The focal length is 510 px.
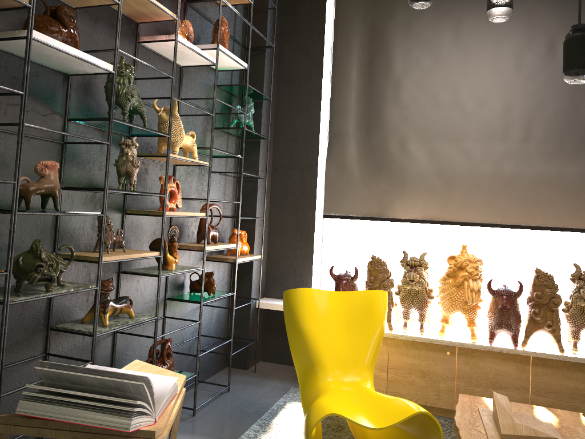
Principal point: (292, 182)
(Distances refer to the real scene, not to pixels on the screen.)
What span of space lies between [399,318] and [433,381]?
55cm

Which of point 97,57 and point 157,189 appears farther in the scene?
point 157,189

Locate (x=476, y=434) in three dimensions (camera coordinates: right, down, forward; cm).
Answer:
(89, 122, 245)

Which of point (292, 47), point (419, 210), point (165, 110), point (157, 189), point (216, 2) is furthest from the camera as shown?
point (292, 47)

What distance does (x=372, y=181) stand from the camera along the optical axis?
4302mm

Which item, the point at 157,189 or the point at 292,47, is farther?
the point at 292,47

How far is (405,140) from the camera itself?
421cm

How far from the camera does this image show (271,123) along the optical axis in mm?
4559

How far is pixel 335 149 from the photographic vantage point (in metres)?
4.42

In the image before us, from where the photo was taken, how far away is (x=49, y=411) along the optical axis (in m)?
1.64

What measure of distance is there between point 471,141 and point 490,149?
0.51 ft

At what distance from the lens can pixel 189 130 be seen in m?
3.57

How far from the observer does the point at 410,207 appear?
4.16 metres

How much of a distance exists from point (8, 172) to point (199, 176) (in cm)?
164

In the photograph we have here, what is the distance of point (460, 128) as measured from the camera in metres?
4.10

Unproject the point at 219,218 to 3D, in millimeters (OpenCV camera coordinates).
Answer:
(-587, 281, 4042)

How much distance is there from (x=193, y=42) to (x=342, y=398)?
8.25 ft

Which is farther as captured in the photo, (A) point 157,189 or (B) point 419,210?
(B) point 419,210

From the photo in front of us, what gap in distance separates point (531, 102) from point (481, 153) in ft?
1.77

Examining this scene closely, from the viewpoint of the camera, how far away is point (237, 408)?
11.1 feet

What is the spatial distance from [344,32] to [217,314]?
2646mm

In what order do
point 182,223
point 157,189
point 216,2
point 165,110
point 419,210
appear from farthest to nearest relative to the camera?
point 419,210, point 216,2, point 182,223, point 157,189, point 165,110

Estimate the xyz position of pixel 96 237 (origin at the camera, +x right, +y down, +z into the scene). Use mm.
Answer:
(-1048, 292, 2706)
